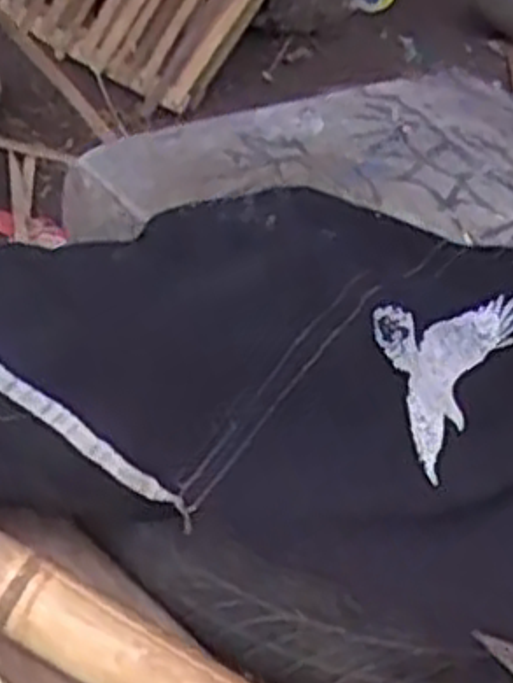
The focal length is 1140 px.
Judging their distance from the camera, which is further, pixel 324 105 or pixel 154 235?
pixel 324 105

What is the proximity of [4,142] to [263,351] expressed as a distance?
2.843ft

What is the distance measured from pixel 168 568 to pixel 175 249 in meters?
0.260

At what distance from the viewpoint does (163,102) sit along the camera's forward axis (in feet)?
4.908

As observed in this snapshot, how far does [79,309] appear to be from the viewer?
693mm

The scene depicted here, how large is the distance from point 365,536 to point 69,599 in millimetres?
246

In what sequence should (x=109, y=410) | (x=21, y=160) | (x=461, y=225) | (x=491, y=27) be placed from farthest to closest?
(x=491, y=27)
(x=21, y=160)
(x=461, y=225)
(x=109, y=410)

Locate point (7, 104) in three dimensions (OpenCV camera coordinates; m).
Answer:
(-0.310, -0.296, 1.397)

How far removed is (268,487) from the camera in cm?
60.8

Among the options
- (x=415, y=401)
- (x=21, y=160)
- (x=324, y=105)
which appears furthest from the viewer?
(x=21, y=160)

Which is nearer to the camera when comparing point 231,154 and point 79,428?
point 79,428

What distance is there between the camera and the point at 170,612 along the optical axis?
2.730 feet

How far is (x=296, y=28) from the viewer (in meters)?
1.672

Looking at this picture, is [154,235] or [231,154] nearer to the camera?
[154,235]

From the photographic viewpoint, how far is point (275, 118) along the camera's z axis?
0.945 metres

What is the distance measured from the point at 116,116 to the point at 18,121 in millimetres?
149

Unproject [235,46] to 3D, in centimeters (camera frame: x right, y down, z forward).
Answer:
(-2.8, -39.8, 152.4)

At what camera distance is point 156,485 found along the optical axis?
2.194 ft

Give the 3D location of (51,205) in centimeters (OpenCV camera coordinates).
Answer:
(-24.6, -16.3, 135.2)

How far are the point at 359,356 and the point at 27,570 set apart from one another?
0.284 meters

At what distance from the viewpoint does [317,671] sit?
2.612 ft

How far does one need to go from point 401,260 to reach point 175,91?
0.951 meters

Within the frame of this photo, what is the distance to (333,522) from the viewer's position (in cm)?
58.1
